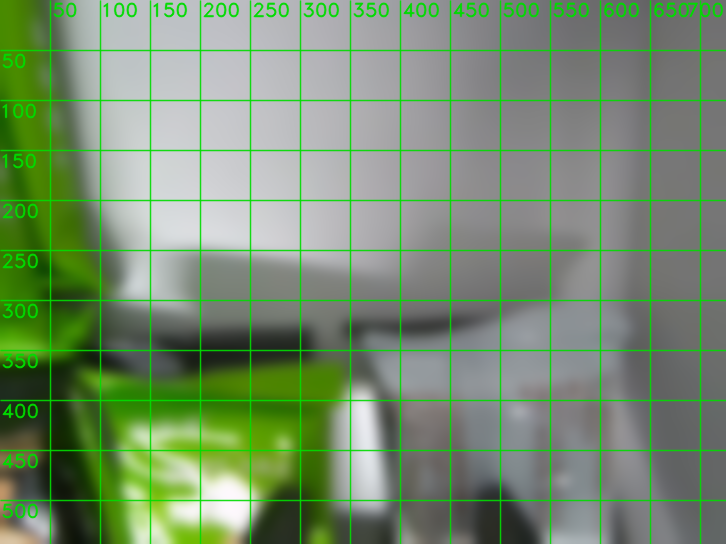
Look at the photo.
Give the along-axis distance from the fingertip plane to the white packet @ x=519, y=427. 0.3 inches
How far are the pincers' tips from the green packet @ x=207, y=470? 1.6 inches
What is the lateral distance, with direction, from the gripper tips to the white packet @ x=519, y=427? right: 0.9 inches
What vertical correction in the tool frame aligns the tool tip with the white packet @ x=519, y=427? up: 0.5 inches
